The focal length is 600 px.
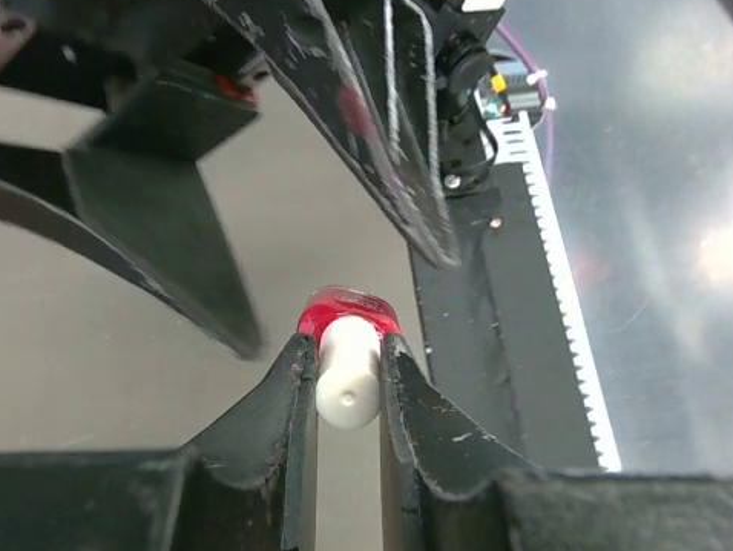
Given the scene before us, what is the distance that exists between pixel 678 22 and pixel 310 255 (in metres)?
0.433

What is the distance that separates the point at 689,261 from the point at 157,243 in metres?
0.466

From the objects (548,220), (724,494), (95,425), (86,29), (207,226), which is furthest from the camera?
(548,220)

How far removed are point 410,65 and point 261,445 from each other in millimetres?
123

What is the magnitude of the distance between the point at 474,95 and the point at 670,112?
0.599 ft

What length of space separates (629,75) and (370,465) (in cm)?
43.2

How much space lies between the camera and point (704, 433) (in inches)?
18.27

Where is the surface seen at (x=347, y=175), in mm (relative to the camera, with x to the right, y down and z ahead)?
(-18, -89, 535)

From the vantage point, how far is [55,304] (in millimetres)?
488

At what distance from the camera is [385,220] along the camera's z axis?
52.1 cm

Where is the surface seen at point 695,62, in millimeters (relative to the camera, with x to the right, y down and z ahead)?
(315, -205, 579)

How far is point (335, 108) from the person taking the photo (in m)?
0.146

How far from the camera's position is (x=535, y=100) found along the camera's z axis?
1.833 ft

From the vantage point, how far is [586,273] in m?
0.506

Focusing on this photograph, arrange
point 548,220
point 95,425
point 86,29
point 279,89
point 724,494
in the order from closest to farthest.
point 724,494
point 86,29
point 95,425
point 548,220
point 279,89

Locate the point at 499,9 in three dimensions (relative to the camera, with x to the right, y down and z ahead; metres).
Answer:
(0.091, -0.182, 0.411)

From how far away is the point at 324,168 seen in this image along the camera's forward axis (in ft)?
1.761

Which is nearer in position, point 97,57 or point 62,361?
point 97,57

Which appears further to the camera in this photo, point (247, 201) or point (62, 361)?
point (247, 201)

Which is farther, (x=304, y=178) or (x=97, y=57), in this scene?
(x=304, y=178)

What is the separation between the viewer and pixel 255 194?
0.527 m

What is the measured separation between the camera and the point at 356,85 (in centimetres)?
14.3

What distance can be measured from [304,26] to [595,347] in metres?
0.419
